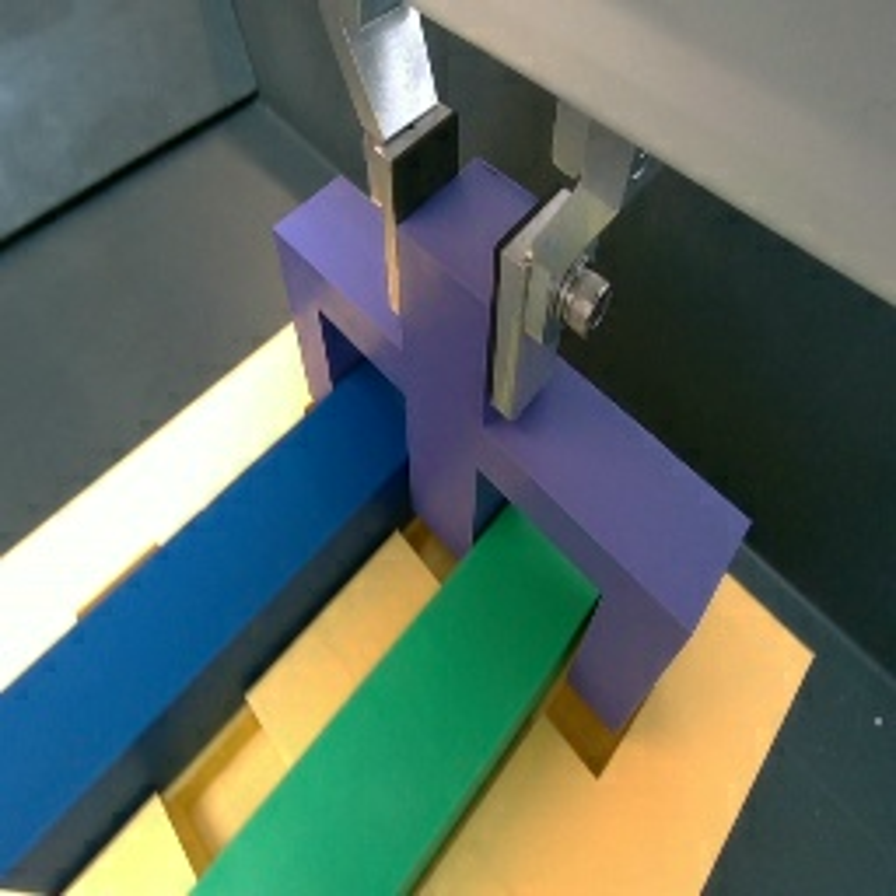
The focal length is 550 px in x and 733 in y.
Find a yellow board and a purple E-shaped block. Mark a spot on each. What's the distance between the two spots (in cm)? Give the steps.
Yellow board: pixel (659, 820), depth ≈ 16.9 cm
Purple E-shaped block: pixel (656, 540), depth ≈ 13.0 cm
Offset in the image plane ≈ 7.3 cm
Depth offset = 16.9 - 13.0 = 3.9 cm
Distance = √(offset in the image plane² + depth offset²) = √(7.3² + 3.9²) = 8.3 cm
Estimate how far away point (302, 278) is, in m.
0.183
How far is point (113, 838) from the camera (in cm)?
17.1
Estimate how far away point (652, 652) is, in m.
0.135
